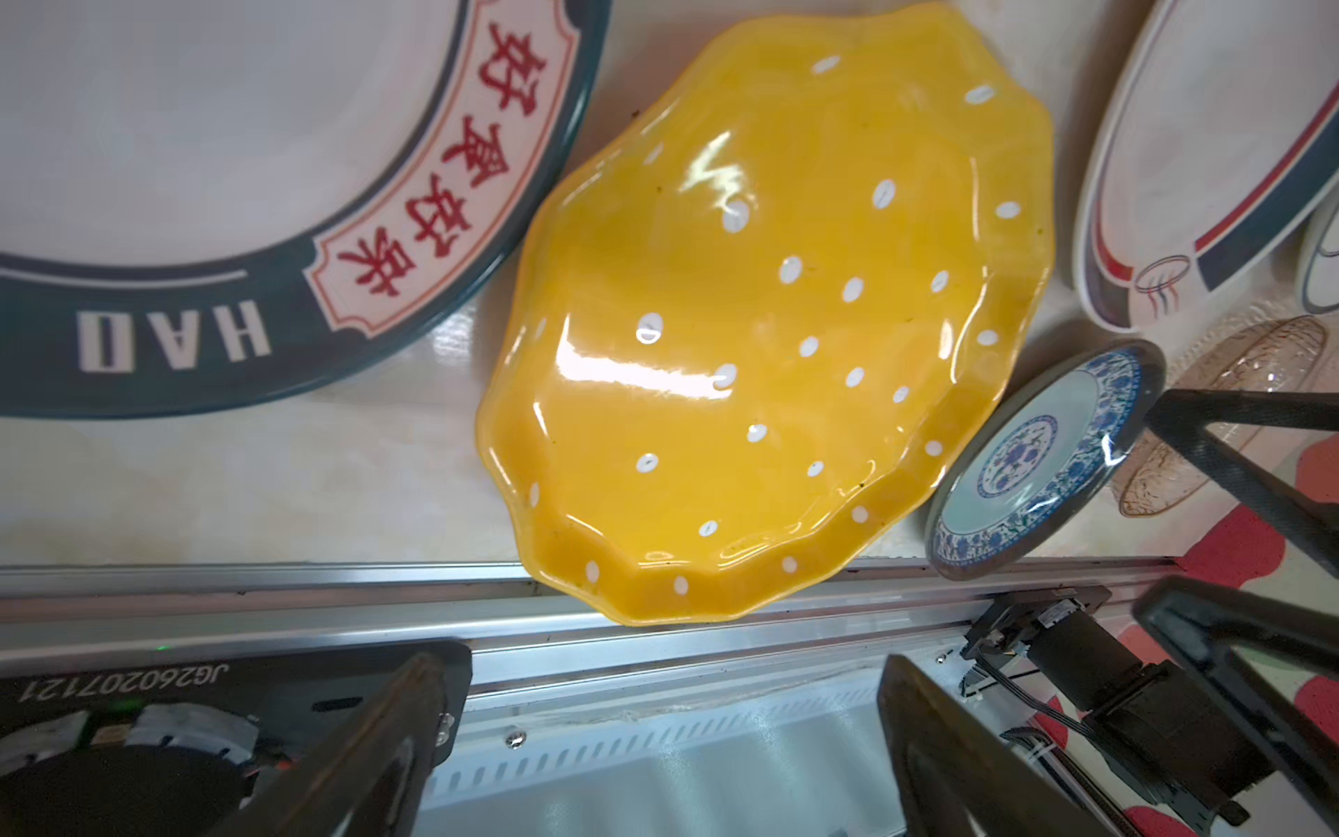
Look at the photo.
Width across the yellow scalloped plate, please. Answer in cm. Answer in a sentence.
The yellow scalloped plate has a width of 18.3 cm.
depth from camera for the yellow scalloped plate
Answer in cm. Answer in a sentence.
The yellow scalloped plate lies at roughly 14.5 cm from the camera.
